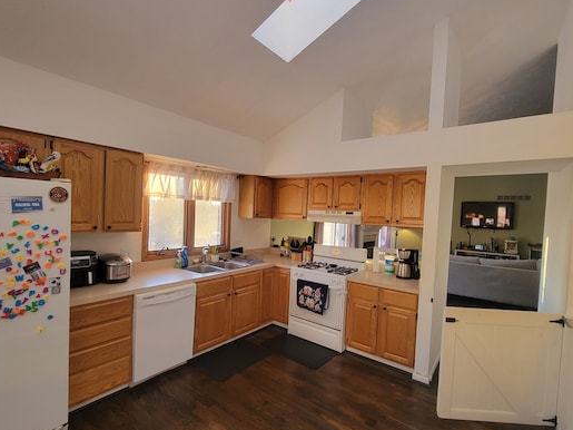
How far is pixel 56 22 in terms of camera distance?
68.9 inches

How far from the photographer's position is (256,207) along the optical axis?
393 centimetres

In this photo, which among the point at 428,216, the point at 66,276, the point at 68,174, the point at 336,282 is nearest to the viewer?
the point at 66,276

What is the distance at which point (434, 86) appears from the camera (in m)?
2.64

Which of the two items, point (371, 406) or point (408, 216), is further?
point (408, 216)

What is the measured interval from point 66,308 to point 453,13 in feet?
12.1

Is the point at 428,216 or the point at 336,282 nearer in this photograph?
the point at 428,216

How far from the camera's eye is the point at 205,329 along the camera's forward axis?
9.37ft

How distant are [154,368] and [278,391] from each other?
1.11 meters

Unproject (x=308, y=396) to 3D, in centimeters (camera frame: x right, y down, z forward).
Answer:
(18, 153, 236)

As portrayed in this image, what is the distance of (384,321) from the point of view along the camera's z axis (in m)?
2.92

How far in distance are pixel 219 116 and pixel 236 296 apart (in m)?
2.04

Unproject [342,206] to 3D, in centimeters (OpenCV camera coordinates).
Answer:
(65, -9, 348)

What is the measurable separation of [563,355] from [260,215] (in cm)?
318

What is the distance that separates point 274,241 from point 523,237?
576cm

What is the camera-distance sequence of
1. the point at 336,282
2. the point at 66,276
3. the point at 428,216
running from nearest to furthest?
the point at 66,276
the point at 428,216
the point at 336,282

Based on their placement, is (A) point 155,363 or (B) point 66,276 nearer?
(B) point 66,276

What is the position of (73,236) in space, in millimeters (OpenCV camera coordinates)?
(-1904, 198, 2426)

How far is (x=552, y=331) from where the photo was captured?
217 centimetres

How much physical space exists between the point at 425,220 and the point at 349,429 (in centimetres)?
182

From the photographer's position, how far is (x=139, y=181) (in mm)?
2564

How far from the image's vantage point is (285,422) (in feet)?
6.67

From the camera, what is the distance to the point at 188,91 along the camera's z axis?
2682mm
